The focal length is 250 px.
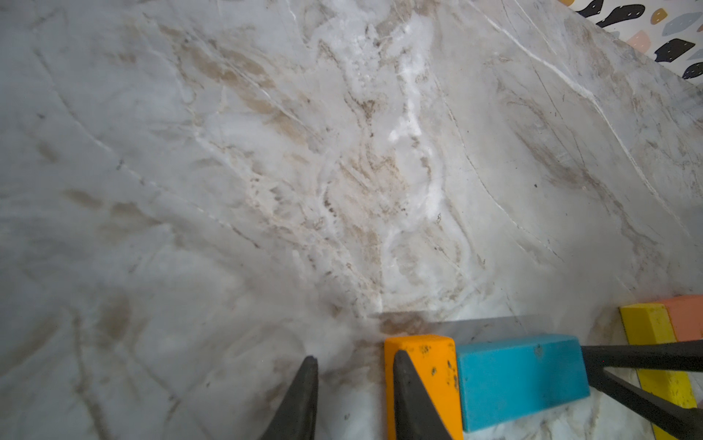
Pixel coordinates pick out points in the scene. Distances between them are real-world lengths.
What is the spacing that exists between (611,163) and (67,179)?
0.378 m

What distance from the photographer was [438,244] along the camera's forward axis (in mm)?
136

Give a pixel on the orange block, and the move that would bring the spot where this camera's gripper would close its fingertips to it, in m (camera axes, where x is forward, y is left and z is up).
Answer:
(432,365), offset (0.008, -0.036, -0.003)

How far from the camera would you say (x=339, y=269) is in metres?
0.112

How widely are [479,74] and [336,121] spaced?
13.1 cm

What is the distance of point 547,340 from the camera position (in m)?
0.132

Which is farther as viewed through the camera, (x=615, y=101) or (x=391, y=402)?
(x=615, y=101)

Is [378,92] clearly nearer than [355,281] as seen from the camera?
No

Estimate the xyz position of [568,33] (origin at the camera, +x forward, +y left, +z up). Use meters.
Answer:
(0.260, -0.231, 0.191)

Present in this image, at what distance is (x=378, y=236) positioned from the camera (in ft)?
0.404

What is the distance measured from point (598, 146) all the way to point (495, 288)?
0.202m

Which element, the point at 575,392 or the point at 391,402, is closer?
the point at 391,402

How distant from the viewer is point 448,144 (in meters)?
0.157

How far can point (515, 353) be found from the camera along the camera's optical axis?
12.0 cm

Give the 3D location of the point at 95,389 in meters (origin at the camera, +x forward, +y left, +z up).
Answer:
(0.075, 0.077, -0.046)

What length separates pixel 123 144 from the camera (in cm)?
9.2

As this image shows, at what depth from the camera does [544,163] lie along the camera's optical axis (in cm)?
19.2
